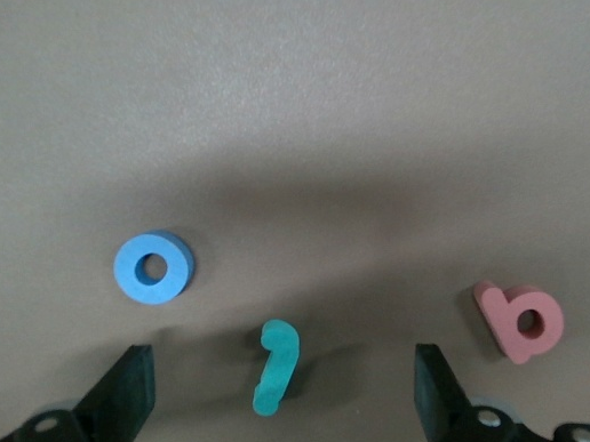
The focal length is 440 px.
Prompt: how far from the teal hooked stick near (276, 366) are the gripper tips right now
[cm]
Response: 0.8 cm

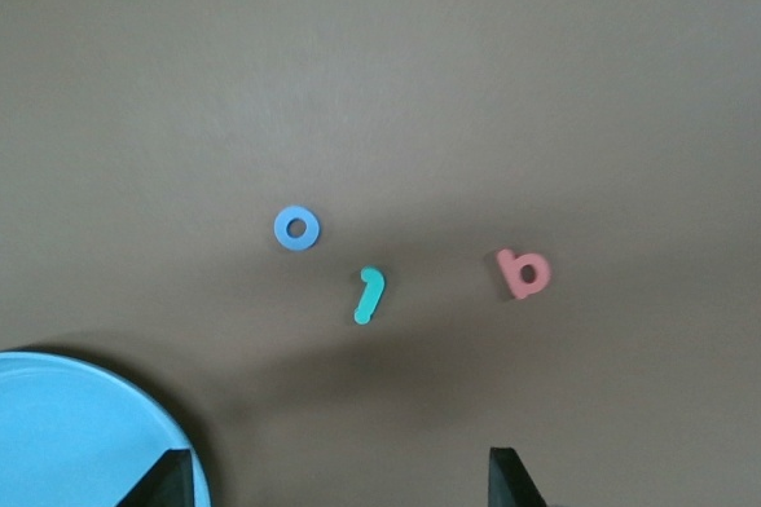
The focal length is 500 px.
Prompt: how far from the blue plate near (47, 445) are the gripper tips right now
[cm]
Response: 23.3 cm

